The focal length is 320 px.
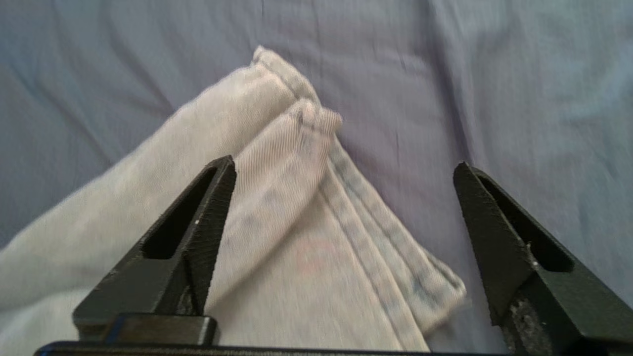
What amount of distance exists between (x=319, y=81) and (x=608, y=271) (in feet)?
0.814

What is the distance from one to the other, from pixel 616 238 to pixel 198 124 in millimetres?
306

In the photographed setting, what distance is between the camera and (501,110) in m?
0.239

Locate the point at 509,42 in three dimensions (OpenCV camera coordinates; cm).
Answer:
(15.4, -11.0, 25.5)

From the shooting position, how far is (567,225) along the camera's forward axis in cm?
20.7

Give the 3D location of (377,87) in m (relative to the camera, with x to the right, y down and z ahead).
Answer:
(0.049, -0.077, 0.270)

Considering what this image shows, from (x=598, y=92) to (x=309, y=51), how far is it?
23.0 cm

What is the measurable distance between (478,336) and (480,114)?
0.515 ft

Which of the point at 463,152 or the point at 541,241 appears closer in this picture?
the point at 541,241

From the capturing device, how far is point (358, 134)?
0.857 feet

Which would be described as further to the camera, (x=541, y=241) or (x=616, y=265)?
(x=616, y=265)

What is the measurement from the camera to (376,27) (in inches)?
11.33

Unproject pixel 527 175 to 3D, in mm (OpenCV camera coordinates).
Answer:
(146, -2, 220)

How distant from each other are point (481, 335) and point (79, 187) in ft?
1.227

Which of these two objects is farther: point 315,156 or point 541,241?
point 315,156

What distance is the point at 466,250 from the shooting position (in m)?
0.222

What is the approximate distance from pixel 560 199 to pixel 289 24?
0.896 feet

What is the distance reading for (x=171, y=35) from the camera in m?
0.349

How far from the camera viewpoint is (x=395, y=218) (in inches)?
9.05

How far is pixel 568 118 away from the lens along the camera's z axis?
22.7cm

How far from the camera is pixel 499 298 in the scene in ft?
0.298
